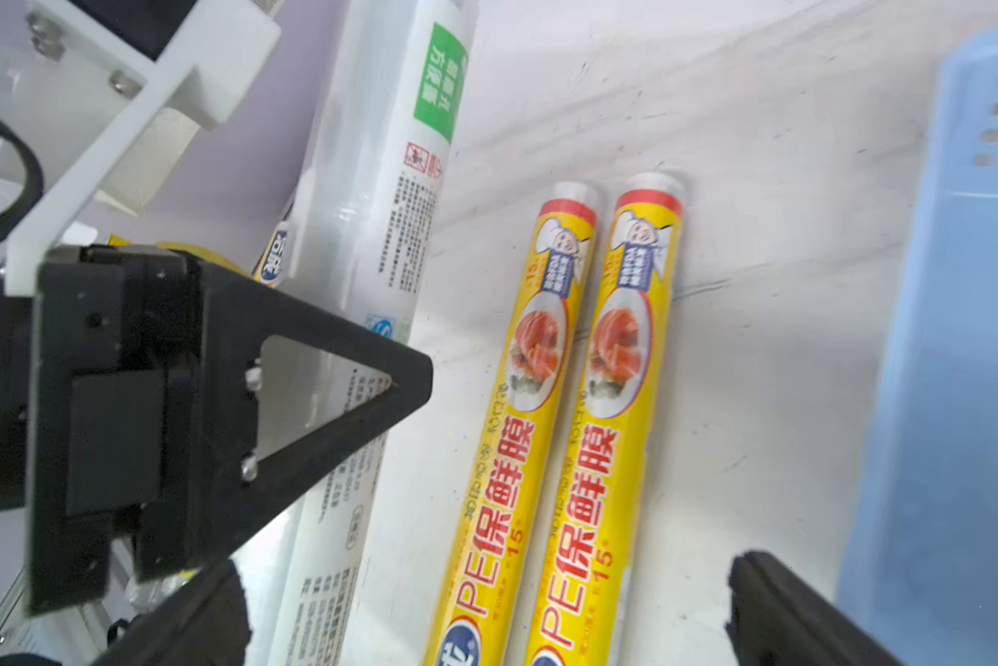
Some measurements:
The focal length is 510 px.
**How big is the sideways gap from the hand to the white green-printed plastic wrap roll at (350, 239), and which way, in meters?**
0.049 m to the left, approximately.

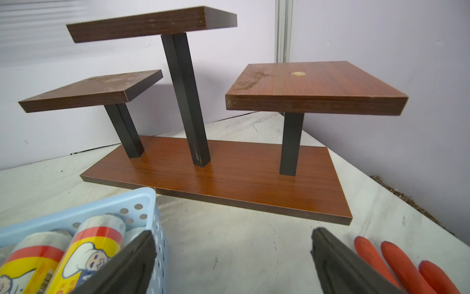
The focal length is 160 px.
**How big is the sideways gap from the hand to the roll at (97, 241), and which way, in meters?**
0.118 m to the left, approximately.

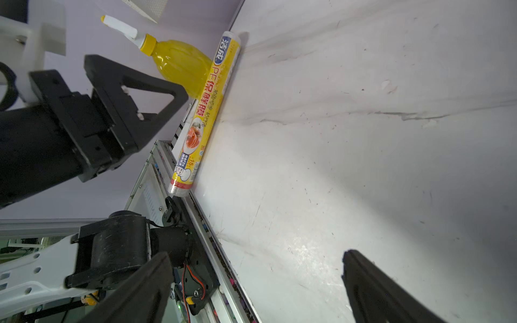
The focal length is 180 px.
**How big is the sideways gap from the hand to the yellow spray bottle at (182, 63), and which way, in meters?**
0.142 m to the left, approximately.

